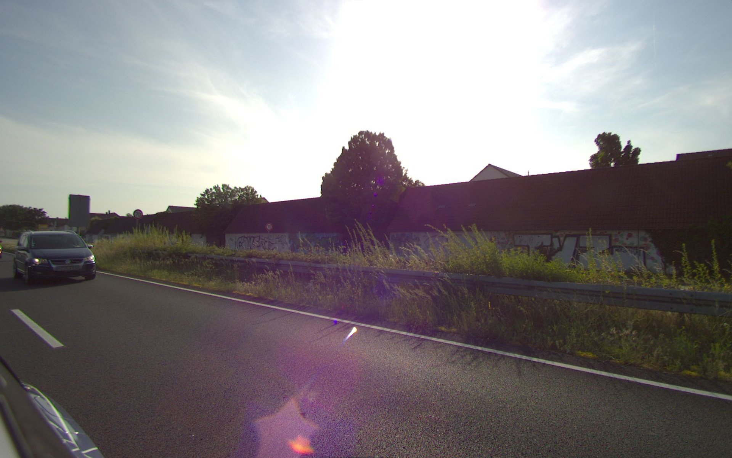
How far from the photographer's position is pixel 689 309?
16.8 ft

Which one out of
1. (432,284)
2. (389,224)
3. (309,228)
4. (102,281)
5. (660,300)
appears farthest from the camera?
(309,228)

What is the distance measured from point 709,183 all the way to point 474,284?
22.0m

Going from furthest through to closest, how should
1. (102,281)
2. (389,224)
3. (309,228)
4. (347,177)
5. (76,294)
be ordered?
(309,228)
(389,224)
(347,177)
(102,281)
(76,294)

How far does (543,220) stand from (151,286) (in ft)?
75.6

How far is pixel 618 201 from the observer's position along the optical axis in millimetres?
23003

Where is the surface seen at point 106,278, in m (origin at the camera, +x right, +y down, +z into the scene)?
(-9.22, 1.77, 13.83)

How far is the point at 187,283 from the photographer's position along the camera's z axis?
11851mm

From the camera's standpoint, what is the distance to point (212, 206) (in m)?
54.5

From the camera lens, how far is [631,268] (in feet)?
71.0

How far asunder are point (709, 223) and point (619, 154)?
17.1 meters

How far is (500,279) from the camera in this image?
22.2 feet

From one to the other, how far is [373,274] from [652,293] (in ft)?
15.6

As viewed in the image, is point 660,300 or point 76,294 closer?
point 660,300

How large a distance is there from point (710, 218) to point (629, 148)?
1568 cm

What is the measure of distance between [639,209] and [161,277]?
976 inches

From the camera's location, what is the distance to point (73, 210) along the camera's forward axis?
89.9 ft

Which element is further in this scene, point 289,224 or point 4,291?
point 289,224

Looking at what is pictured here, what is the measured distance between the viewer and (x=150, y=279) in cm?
1311

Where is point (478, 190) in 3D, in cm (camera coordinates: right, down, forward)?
(948, -288, 3052)

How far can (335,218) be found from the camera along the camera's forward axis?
3524 centimetres

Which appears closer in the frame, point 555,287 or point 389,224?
point 555,287

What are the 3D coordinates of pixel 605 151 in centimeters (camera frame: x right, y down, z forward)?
(2184, -661, 3388)
